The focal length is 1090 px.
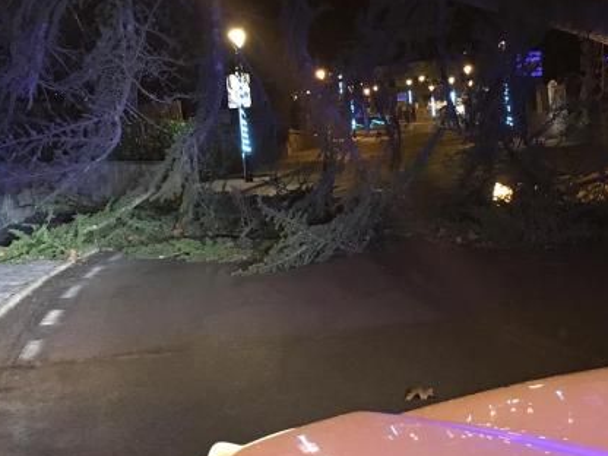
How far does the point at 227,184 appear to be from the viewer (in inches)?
722

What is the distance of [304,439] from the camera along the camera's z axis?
8.12 ft

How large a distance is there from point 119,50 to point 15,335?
6533 millimetres

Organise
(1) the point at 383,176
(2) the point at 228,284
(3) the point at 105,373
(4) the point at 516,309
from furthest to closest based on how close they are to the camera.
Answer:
(1) the point at 383,176 > (2) the point at 228,284 > (4) the point at 516,309 > (3) the point at 105,373

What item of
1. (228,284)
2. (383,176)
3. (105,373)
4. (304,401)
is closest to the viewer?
(304,401)

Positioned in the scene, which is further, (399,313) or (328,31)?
(328,31)

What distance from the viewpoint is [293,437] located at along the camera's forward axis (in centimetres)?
250

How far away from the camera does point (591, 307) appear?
1038 cm

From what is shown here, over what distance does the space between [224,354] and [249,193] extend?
7839 millimetres

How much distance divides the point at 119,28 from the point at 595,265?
25.3ft

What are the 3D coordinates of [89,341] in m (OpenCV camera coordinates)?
(-1.98, 1.05, 10.33)

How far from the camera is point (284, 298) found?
474 inches

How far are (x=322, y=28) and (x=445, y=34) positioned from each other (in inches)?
103

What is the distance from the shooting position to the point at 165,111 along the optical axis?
25720mm

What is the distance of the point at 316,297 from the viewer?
1200cm

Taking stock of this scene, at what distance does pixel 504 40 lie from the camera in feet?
51.8

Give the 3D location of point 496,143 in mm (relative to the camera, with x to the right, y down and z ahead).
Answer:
(2861, -1250, 15985)

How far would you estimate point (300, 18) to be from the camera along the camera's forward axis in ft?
55.4

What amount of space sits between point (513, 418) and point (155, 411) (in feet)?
17.5

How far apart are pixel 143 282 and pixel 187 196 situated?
140 inches

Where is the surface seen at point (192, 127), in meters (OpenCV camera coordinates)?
(-1.71, -1.55, 16.87)

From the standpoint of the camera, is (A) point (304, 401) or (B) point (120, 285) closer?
(A) point (304, 401)

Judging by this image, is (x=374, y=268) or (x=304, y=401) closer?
(x=304, y=401)
